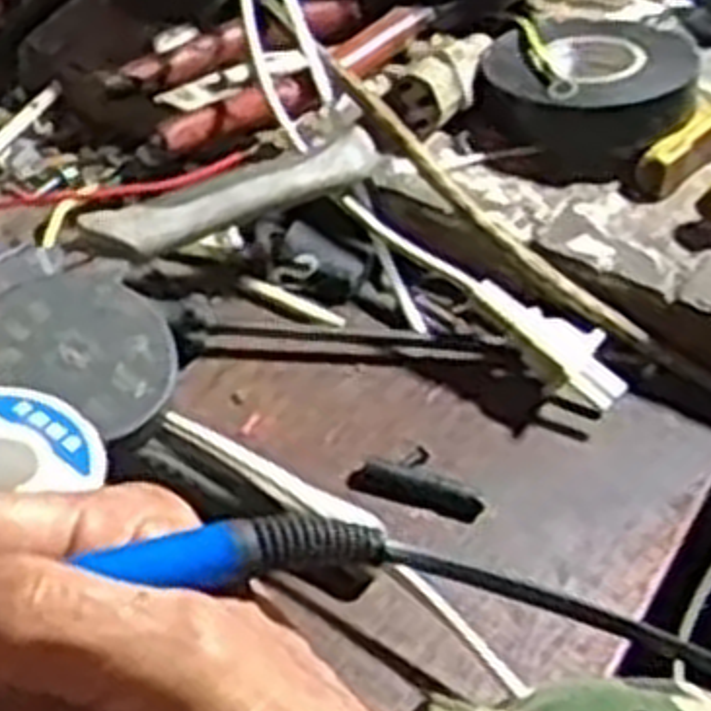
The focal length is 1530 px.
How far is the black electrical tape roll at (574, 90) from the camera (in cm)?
54.9
